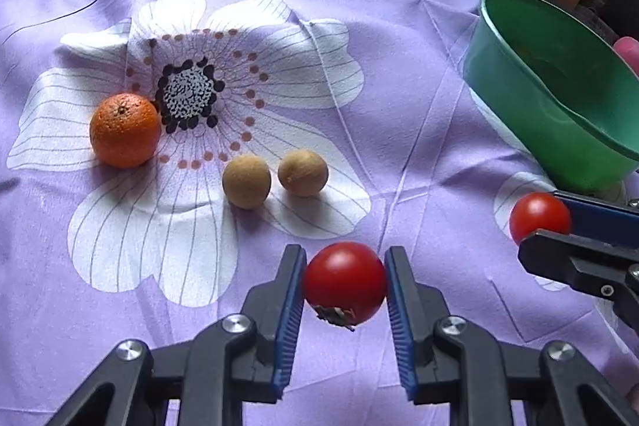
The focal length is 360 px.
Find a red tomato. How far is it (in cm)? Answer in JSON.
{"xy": [344, 283], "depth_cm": 10.3}
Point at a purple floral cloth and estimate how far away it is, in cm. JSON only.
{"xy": [407, 165], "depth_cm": 22.0}
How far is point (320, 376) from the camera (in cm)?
13.6
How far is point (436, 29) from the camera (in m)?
0.323
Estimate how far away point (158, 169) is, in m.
0.181
